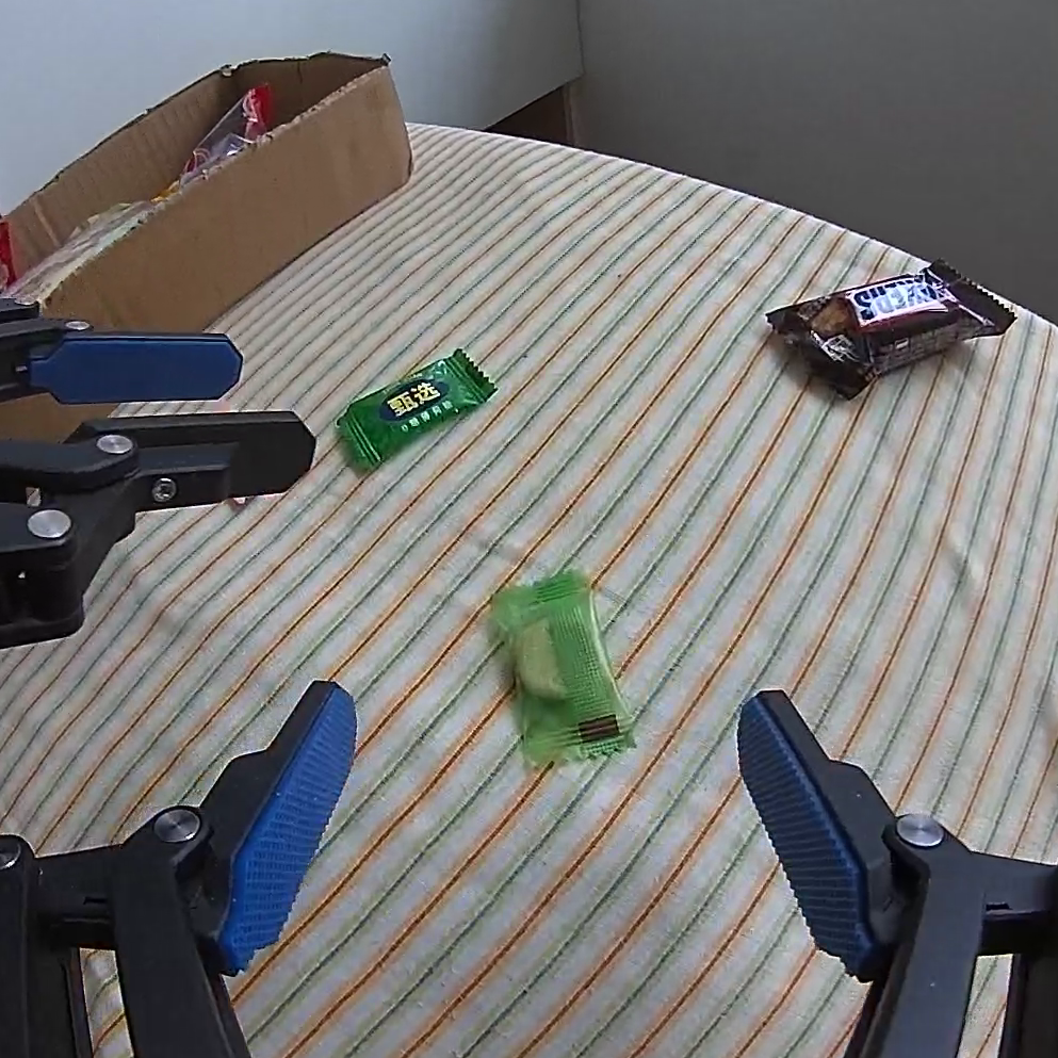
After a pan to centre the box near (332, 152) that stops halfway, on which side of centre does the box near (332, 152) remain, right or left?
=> Left.
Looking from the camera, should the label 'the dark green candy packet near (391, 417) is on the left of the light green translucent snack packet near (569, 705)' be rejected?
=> No.
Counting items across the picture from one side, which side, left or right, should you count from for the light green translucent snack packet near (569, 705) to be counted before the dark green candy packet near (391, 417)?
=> Right.
